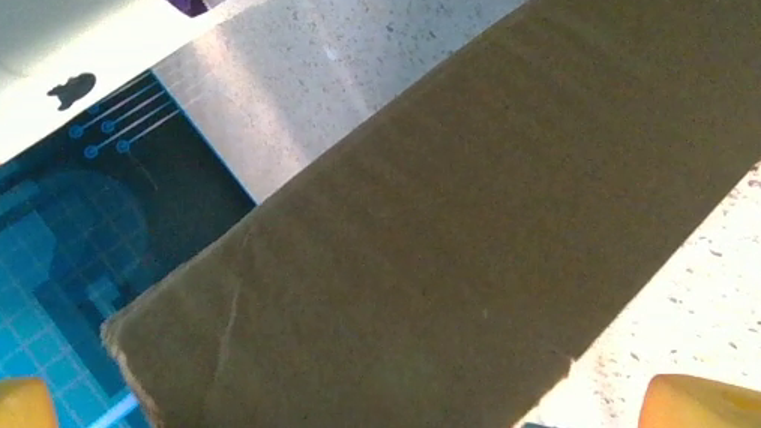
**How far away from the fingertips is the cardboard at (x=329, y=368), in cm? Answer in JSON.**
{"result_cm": 1.0}

